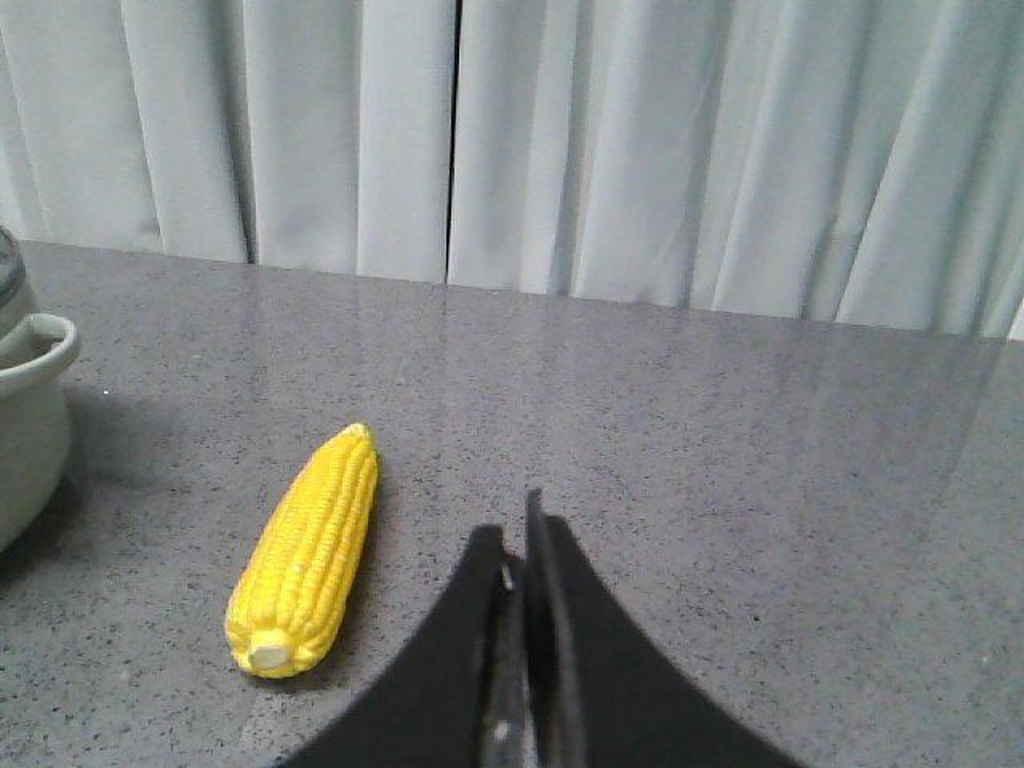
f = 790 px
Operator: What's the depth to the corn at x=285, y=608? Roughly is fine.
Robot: 34cm.
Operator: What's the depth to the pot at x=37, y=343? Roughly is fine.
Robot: 39cm.
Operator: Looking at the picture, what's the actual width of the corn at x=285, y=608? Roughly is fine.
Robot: 5cm.
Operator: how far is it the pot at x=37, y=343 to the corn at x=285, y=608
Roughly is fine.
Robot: 18cm.
